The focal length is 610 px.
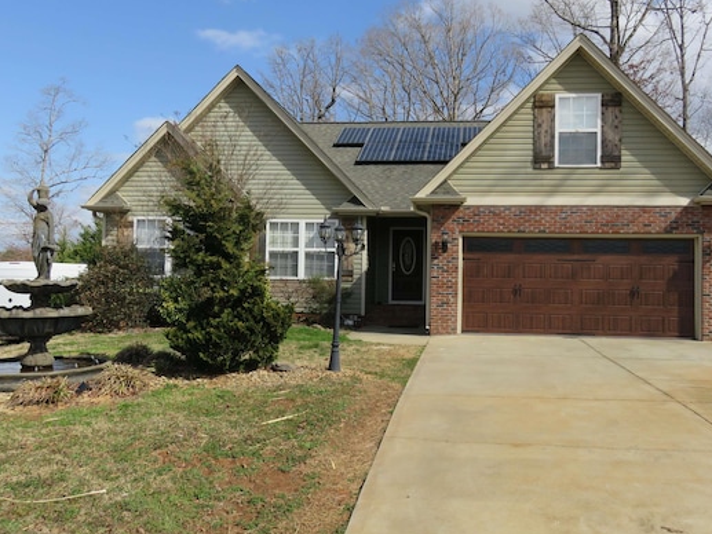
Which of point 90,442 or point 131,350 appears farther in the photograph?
point 131,350

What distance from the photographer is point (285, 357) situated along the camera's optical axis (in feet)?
34.6

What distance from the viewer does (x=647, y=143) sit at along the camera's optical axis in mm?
13307

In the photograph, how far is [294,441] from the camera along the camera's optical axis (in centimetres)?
580

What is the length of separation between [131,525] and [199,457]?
1313mm

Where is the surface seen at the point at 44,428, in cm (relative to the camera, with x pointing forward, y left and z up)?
(613, 304, -158)

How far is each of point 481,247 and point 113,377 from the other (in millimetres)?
8949

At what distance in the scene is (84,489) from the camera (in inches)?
180

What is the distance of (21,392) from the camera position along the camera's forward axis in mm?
7138

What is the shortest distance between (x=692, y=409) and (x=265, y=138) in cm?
1240

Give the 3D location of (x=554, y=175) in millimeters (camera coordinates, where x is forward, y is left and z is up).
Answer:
(13654, -4546, 2101)

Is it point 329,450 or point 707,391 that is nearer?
point 329,450

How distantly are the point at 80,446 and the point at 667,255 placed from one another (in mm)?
12529

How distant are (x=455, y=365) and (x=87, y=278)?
900cm

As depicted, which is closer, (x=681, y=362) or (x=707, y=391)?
(x=707, y=391)

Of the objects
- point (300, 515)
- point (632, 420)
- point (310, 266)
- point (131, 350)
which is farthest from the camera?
point (310, 266)

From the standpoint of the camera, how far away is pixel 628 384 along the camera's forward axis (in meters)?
8.32

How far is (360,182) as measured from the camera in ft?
55.9

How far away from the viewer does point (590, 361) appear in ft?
33.8

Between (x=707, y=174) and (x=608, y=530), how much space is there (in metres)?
11.6

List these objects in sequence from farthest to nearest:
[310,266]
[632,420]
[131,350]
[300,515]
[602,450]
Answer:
1. [310,266]
2. [131,350]
3. [632,420]
4. [602,450]
5. [300,515]

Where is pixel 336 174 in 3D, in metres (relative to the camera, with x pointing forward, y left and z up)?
(15.49, 0.48, 2.38)

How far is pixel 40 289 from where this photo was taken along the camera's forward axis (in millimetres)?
8005
